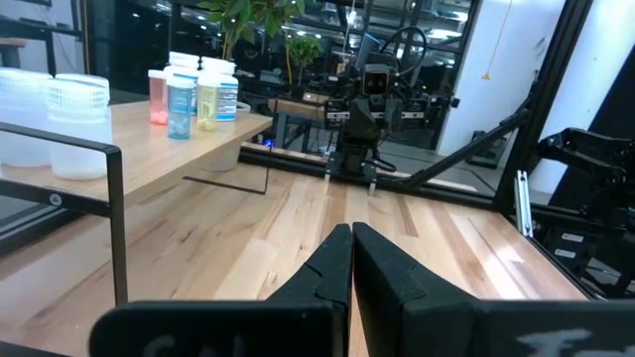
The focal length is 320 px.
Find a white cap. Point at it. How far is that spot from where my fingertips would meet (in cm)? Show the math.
Where the fingertips would meet: pixel (350, 238), depth ≈ 11.0 cm
White cap: pixel (73, 95), depth ≈ 21.5 cm
Ahead = object depth - fingertip depth = 21.5 - 11.0 = 10.5 cm
Right of the fingertips ≈ -17.7 cm
Down from the fingertips ≈ -7.8 cm
Total distance = √(ahead² + right² + down²) = √(10.5² + (-17.7)² + (-7.8)²) = 22.0 cm
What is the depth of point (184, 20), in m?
3.659
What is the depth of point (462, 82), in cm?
435.2
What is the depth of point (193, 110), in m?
0.450
